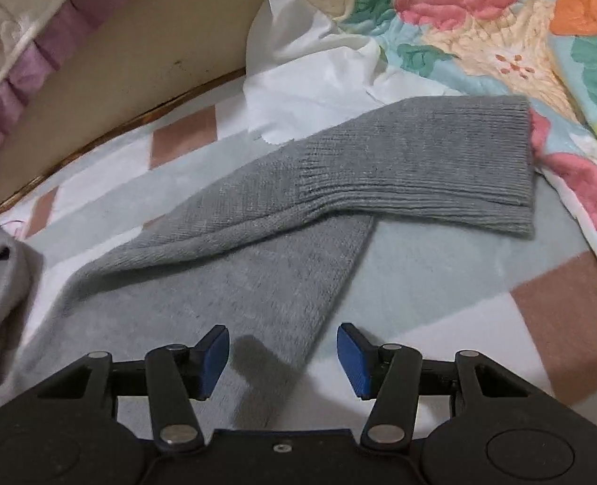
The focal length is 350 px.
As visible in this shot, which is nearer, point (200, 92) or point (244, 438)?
point (244, 438)

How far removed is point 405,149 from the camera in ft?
0.608

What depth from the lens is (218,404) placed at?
15.0 cm

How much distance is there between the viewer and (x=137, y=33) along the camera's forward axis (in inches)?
10.99

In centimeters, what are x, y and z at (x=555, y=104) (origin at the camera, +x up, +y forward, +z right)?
(9.6, 18.0, 17.8)

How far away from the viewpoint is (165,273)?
201 millimetres

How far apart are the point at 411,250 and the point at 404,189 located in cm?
3.3

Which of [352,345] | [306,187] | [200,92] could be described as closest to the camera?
[352,345]

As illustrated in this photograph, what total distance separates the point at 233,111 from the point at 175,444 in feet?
0.971

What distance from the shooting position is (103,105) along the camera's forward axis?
330 mm

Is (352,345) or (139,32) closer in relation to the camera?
(352,345)

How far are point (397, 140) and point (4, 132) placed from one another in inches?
16.79

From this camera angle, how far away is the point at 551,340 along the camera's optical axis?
0.415 feet

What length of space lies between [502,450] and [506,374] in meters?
0.034

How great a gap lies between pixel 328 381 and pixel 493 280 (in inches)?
3.67

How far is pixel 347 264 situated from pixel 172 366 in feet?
0.374

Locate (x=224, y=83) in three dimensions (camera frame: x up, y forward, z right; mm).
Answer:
(172, 344, -77)

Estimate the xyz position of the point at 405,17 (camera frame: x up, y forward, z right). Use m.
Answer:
(0.217, 0.277, 0.105)

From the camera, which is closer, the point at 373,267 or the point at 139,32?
the point at 373,267

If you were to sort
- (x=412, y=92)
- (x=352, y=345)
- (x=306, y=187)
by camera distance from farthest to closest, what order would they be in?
(x=412, y=92)
(x=306, y=187)
(x=352, y=345)

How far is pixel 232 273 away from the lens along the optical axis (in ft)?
0.627

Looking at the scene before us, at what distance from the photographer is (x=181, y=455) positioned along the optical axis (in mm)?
49

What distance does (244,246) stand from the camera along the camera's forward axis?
0.653 feet
